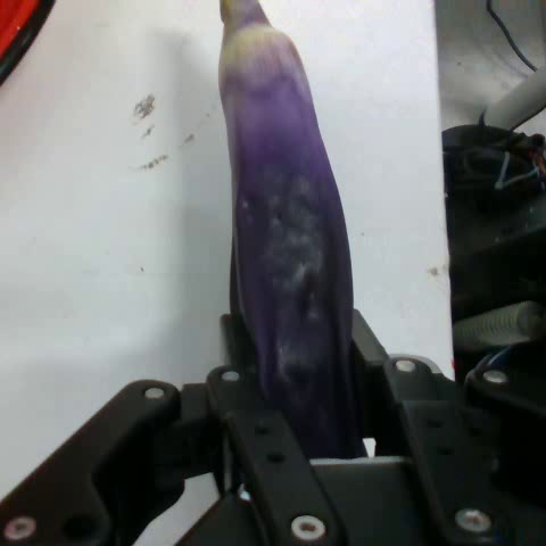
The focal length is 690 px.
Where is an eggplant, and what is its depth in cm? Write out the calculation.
Position in the image: (290, 250)
Edges: (233, 232), (345, 224)
Apparent size = √((345 − 233)² + (232 − 224)²) = 112 px
Actual size ≈ 2.7 cm
Distance from the camera = focal length × actual size / apparent size = 690 × 2.7 / 112 = 16.6 cm
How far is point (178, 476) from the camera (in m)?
0.146
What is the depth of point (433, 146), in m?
0.237
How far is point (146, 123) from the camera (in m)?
0.231
